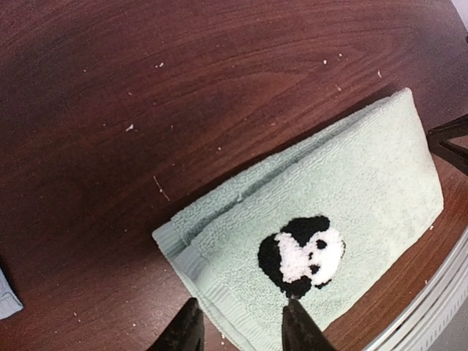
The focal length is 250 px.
Does the towel at pixel (355, 188) appear on the left or right relative to the tool tip? right
How far is the towel at pixel (355, 188) in front of your fingers, counting only the gripper's forward direction (metres)? around 0.091 m
Along the gripper frame's vertical axis, how far is the towel at pixel (355, 188) from where the gripper points (metres)? 0.013 m up
